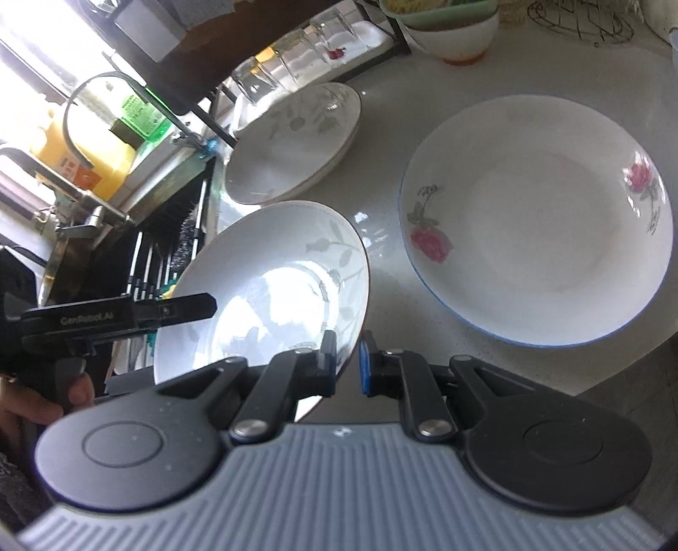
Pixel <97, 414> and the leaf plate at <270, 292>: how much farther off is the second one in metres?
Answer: 0.165 meters
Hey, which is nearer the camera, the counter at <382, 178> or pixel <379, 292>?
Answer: Pixel <379, 292>
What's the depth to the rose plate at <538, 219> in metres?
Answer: 0.204 meters
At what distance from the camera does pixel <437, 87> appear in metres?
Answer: 0.324 meters
